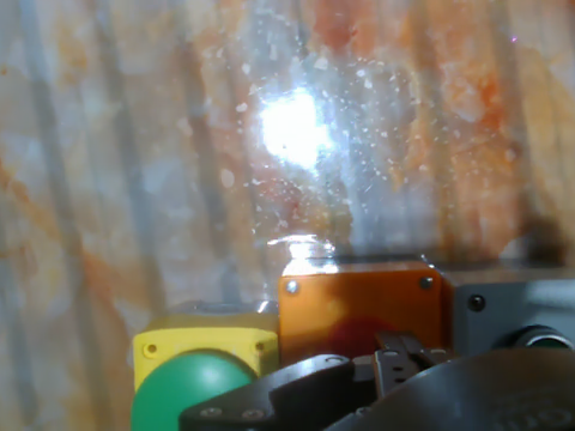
Please report the distance between the lens and the surface at x=544, y=164. Report lengths in centimetres.
31.3
what's the real distance the surface at x=138, y=175 to the surface at x=544, y=164
Report lengths in centimetres.
24.0
Give me the depth of the surface at x=138, y=175. Report lengths in centimetres.
32.9
Report the point-to-point distance between the surface at x=332, y=325 and the surface at x=198, y=114. Report lengths in centimetres.
15.0
What distance separates the surface at x=98, y=132 from the camera, in centimetres?
32.9
How far back from the lens is the surface at x=407, y=38, in centimetres?
31.5
